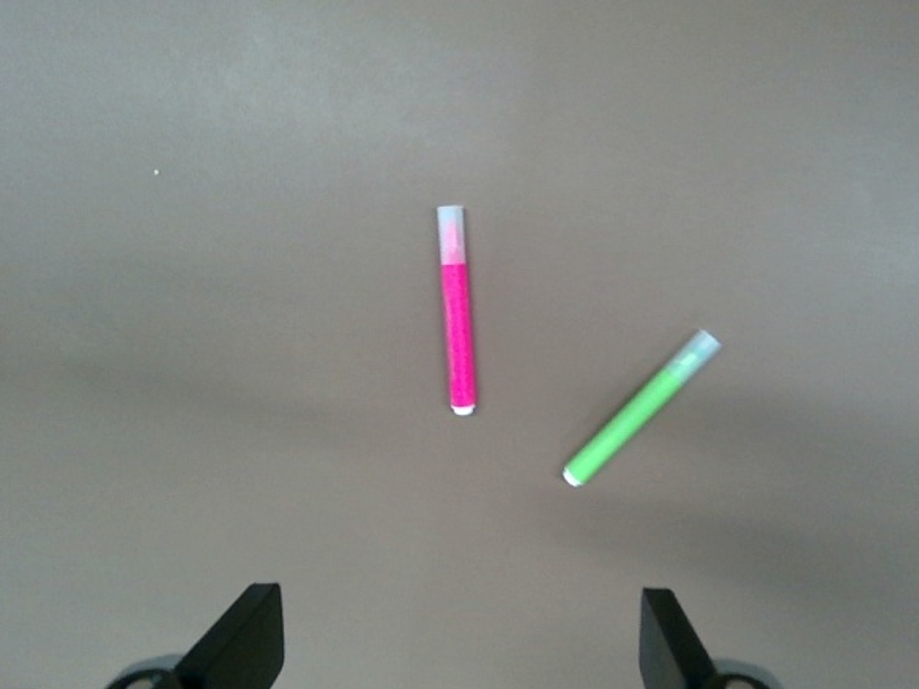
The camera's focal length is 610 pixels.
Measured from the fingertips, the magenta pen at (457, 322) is 10 inches away.
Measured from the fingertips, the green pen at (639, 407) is 10 inches away.
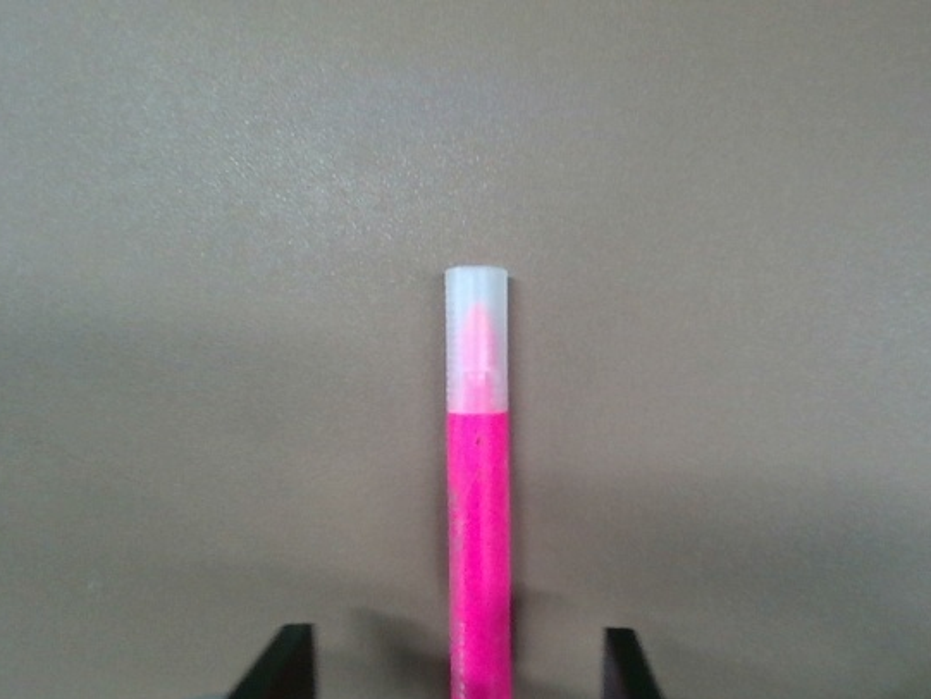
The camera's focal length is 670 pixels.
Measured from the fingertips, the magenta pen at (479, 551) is 1 inch away.
